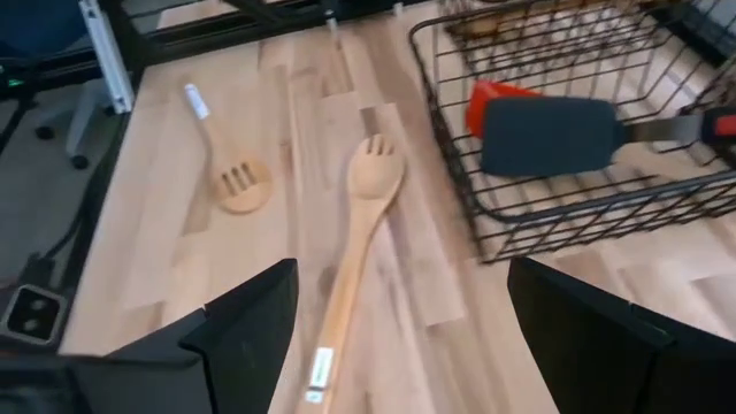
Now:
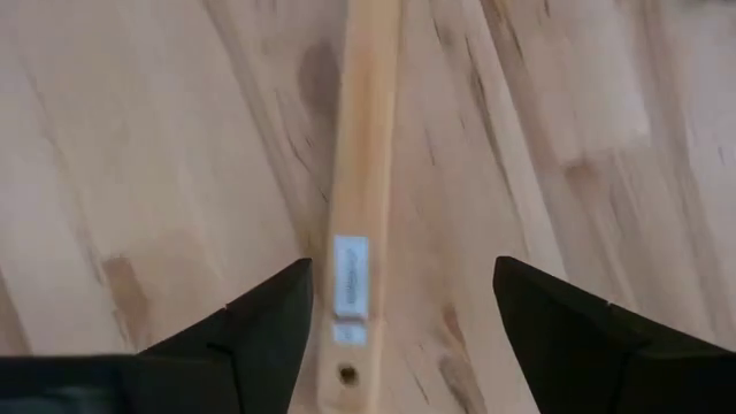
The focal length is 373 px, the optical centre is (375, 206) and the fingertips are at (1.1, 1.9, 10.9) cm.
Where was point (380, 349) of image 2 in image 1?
[327, 407]
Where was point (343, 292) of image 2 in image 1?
[315, 375]
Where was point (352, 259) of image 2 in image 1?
[324, 358]
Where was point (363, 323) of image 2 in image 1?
[322, 391]
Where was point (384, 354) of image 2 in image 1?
out of view
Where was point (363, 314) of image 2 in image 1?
[323, 386]
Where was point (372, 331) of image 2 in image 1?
[325, 396]
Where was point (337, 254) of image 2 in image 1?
[317, 356]
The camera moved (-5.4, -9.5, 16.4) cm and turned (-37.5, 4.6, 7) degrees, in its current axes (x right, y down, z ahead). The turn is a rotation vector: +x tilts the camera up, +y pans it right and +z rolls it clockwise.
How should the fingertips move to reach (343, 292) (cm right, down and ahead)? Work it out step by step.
Match in image 1: (315, 375)
Lens distortion: small
With the camera's turn undone = (315, 375) rotated by (37.5, -4.6, -7) degrees = (293, 128)
Shift in y = 128 - 292 = -164 px
Pixels from centre = 128 - 206 = -78 px
Depth = (focal length * move down - pixels from centre * move ahead) / shift = (373 * (-9.5) - (-78) * 16.4) / (-164) = (-3543.5 - (-1279.2)) / (-164) = -2264.3 / (-164) = 13.8 cm
Right of the camera = (x - centre x) * depth / focal length = (343 - 375) * 13.8 / 373 = -1.2 cm
Down from the camera = (y - centre y) * depth / focal length = (292 - 206) * 13.8 / 373 = 3.2 cm
From the fingertips = (right, down, depth) - fingertips = (-1.2, 3.2, 13.8) - (1.1, 1.9, 10.9) = (-2.3, 1.3, 2.9) cm
Would closing now pinch that exact spot? no
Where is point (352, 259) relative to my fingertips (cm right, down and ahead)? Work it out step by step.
Match in image 1: (324, 358)
Lens distortion: small
With the camera's turn undone = (324, 358) rotated by (37.5, -4.6, -7) degrees = (298, 111)
Shift in y = 111 - 259 = -148 px
Pixels from centre = 111 - 206 = -95 px
Depth = (focal length * move down - pixels from centre * move ahead) / shift = (373 * (-9.5) - (-95) * 16.4) / (-148) = (-3543.5 - (-1558)) / (-148) = -1985.5 / (-148) = 13.4 cm
Right of the camera = (x - centre x) * depth / focal length = (352 - 375) * 13.4 / 373 = -0.8 cm
Down from the camera = (y - centre y) * depth / focal length = (259 - 206) * 13.4 / 373 = 1.9 cm
From the fingertips = (right, down, depth) - fingertips = (-0.8, 1.9, 13.4) - (1.1, 1.9, 10.9) = (-1.9, 0.0, 2.5) cm
Would closing now pinch that exact spot? no
